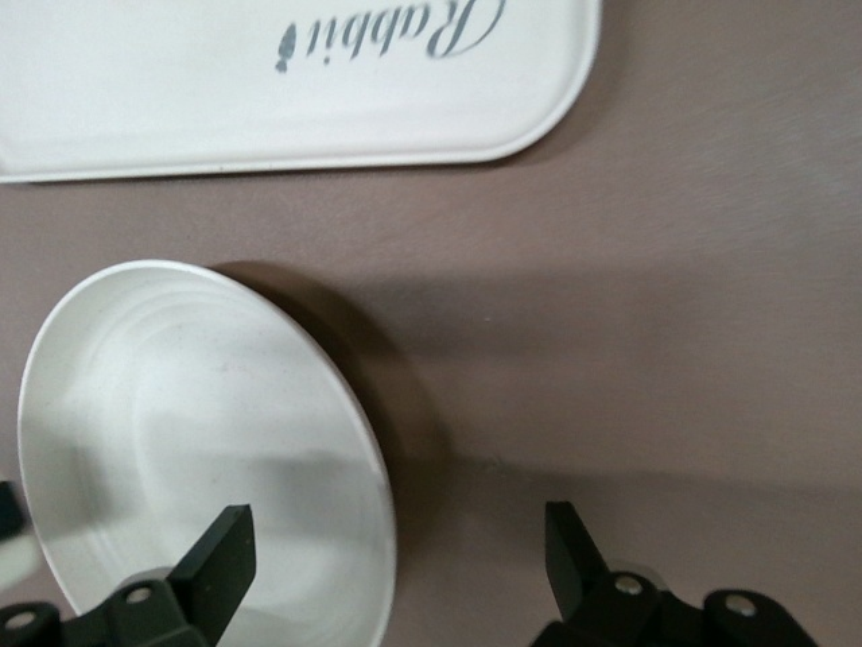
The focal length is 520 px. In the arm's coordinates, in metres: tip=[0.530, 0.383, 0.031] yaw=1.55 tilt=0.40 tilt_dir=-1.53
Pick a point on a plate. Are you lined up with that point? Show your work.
Plate: pixel (181, 401)
Going straight down, the gripper lands at: (436, 477)
Error right in the picture ≈ -0.120 m
Error up in the picture ≈ 0.019 m
Picture right, in the arm's axes = (cos(yaw), sin(yaw)) = (cos(1.55), sin(1.55)) = (0.021, 1.000)
Picture up, in the arm's axes = (-sin(yaw), cos(yaw)) = (-1.000, 0.021)
Move = error right × picture right + error up × picture up = -0.120 × (0.021, 1.000) + 0.019 × (-1.000, 0.021) = (-0.022, -0.120) m
Target = tip + move = (0.530, 0.383) + (-0.022, -0.120) = (0.508, 0.263) m
Distance to move = √((-0.022)² + (-0.120)²) = 0.122 m
Lined up (within 0.02 m)? 0.122 ≥ 0.02, so no
